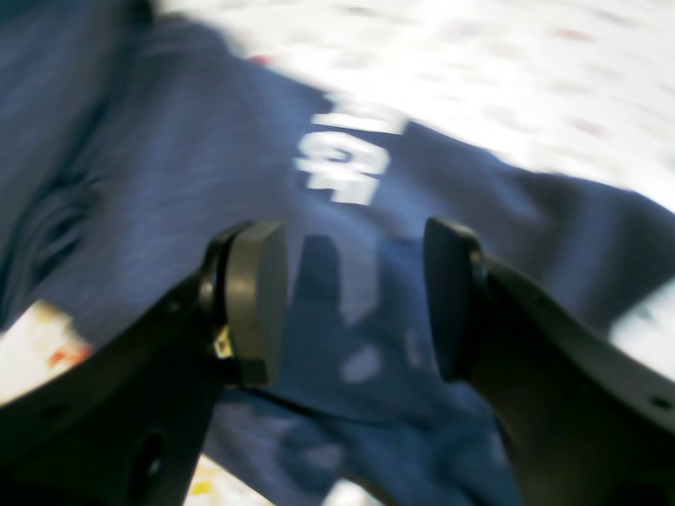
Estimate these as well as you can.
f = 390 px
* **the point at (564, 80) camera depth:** 9.3 inches.
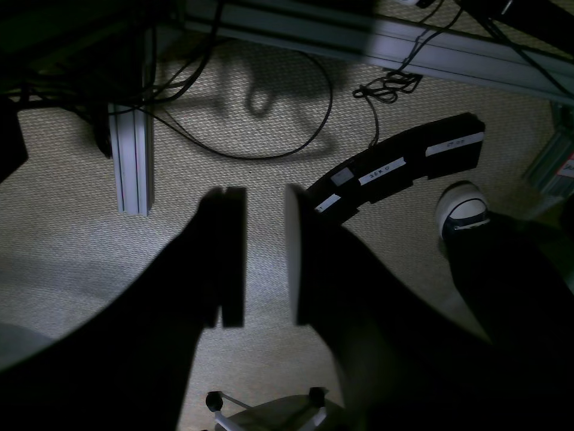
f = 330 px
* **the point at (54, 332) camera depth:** 33.1 inches.
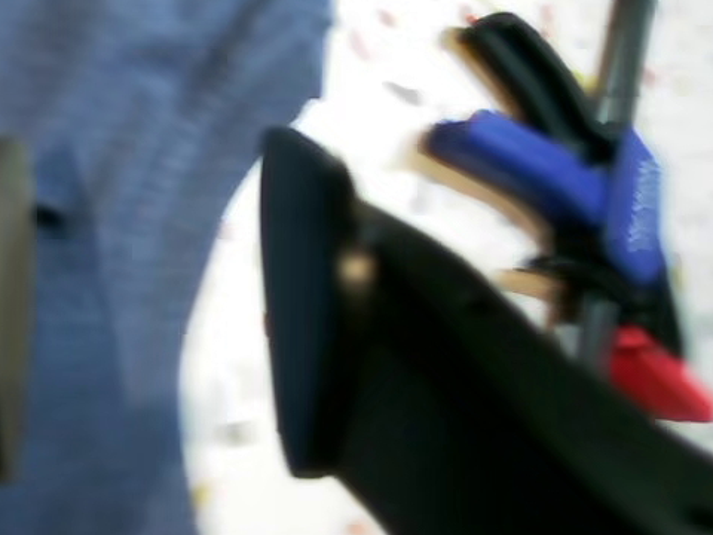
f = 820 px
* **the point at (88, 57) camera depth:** 7.6 inches.
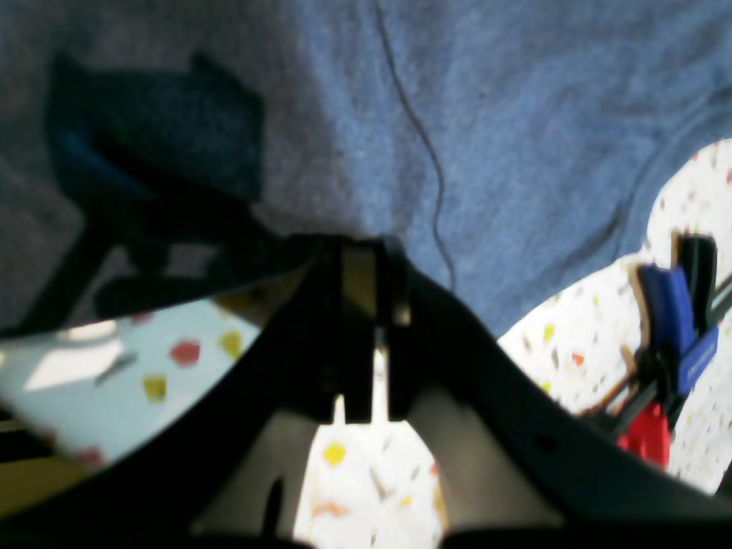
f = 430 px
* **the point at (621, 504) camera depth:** 1.9 inches.
